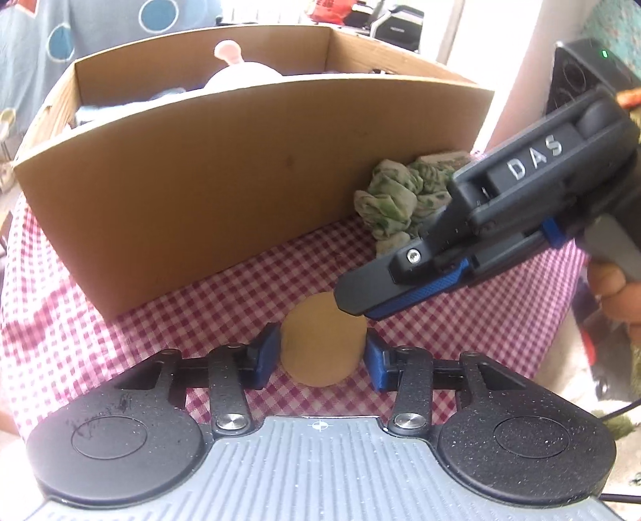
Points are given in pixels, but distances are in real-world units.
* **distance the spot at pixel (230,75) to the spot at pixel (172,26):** 143.3 centimeters
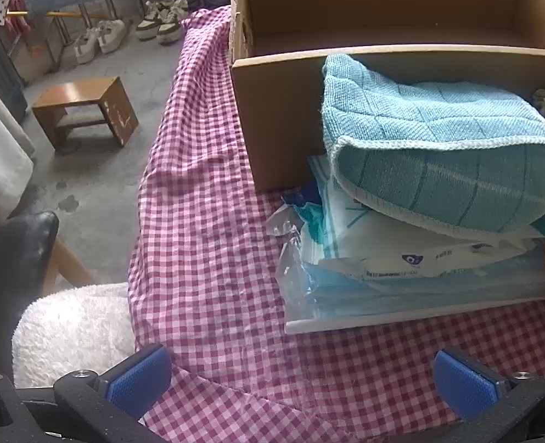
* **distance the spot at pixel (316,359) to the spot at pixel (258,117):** 15.3 centimeters
